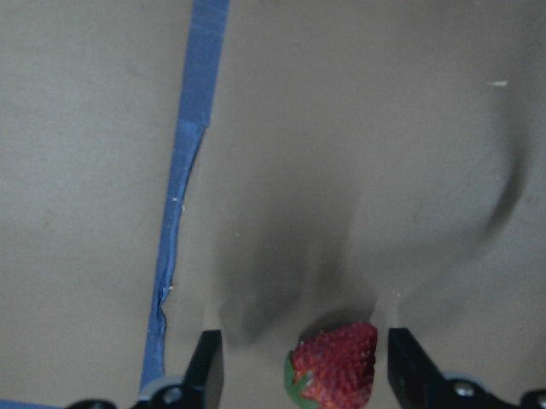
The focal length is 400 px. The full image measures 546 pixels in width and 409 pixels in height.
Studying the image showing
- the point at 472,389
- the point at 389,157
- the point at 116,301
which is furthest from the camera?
the point at 116,301

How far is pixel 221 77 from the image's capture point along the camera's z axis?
0.398 feet

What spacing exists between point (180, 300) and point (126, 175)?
0.053 metres

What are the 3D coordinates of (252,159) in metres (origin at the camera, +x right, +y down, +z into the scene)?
(-0.007, -0.015, 0.132)

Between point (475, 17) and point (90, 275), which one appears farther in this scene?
point (90, 275)

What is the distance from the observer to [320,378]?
0.136 m

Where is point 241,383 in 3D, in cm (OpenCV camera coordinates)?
(-1.4, 7.8, 17.3)

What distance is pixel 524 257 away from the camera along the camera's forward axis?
0.152 meters

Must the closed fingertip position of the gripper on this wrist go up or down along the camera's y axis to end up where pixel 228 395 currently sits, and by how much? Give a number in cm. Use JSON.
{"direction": "down", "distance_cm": 2.7}

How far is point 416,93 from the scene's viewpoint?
12.5 cm

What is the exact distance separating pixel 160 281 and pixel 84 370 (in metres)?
0.058

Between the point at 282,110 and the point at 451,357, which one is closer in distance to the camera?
the point at 282,110

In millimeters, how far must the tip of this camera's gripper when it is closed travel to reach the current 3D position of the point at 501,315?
82

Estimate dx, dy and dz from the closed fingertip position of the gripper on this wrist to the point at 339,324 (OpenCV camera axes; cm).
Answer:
(1.4, -0.9, 0.1)

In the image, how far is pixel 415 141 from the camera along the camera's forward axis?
0.131 metres

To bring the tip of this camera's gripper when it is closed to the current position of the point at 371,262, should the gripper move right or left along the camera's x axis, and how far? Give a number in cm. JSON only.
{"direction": "right", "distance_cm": 2.5}

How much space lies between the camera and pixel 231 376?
0.562 ft

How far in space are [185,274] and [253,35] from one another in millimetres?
88

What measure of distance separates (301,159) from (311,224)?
25 millimetres

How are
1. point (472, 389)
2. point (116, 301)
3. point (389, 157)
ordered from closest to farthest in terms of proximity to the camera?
point (472, 389) < point (389, 157) < point (116, 301)

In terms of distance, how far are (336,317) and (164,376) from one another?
7.8cm

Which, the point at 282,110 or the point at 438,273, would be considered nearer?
the point at 282,110

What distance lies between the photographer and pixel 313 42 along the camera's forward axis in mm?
118

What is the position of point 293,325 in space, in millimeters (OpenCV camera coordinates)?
(8, 49, 161)

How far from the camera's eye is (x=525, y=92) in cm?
12.6

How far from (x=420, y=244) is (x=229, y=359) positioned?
3.59 inches

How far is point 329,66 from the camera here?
4.77 inches
